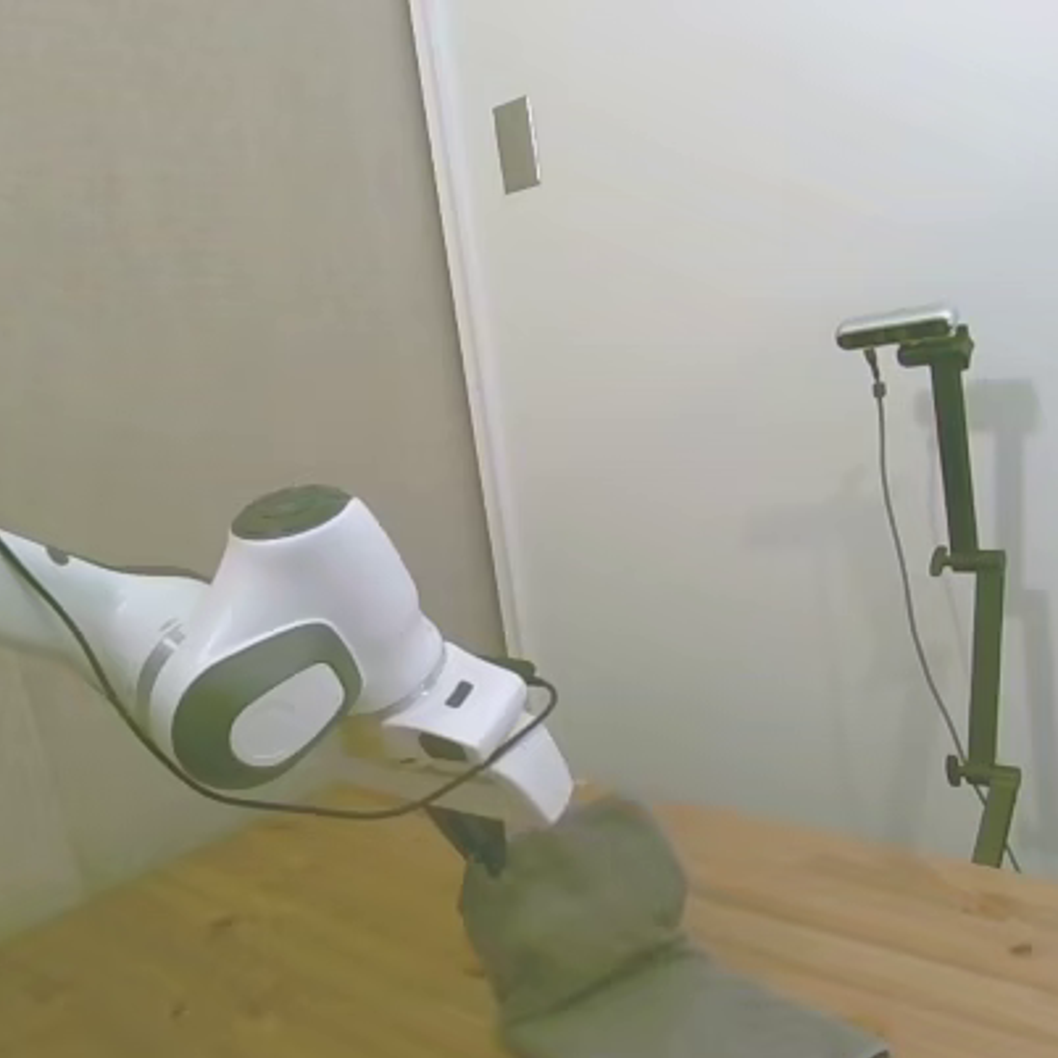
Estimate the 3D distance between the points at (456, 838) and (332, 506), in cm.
30.2
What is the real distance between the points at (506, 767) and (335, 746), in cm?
16.4
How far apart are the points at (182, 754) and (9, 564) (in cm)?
14.1
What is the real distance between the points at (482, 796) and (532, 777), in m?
0.053
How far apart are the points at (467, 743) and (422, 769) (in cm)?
9.2
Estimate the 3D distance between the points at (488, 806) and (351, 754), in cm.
11.3
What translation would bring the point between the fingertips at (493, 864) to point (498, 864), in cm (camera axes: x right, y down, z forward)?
0.5, -0.3, -1.1
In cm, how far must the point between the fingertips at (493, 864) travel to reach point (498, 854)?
2.0
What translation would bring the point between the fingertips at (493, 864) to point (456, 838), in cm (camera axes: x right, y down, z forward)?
-2.6, -2.6, -2.8
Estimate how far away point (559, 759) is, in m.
0.683
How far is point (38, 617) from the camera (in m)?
0.584
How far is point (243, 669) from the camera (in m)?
0.553
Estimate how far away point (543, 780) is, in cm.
66.8
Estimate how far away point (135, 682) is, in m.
0.585
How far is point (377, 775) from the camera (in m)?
0.743
